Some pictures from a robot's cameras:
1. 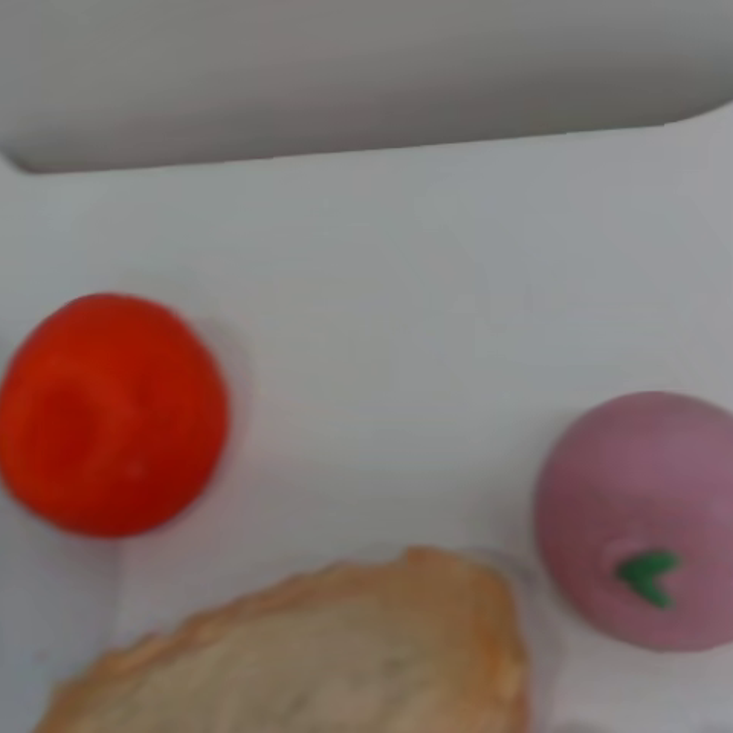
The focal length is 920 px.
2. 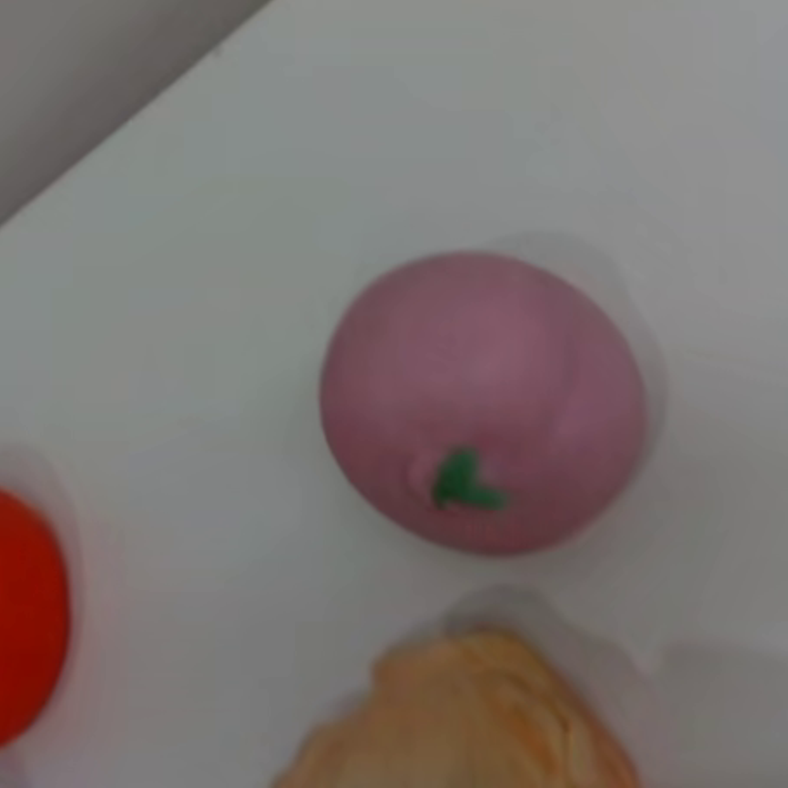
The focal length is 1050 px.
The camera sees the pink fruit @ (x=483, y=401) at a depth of 20.2 cm.
